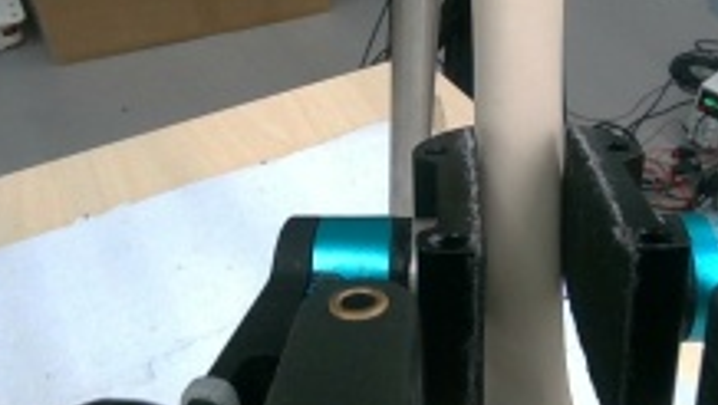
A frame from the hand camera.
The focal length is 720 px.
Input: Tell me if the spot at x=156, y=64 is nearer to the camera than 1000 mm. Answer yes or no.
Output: no
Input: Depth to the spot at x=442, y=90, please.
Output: 639 mm
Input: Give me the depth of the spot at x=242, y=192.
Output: 529 mm
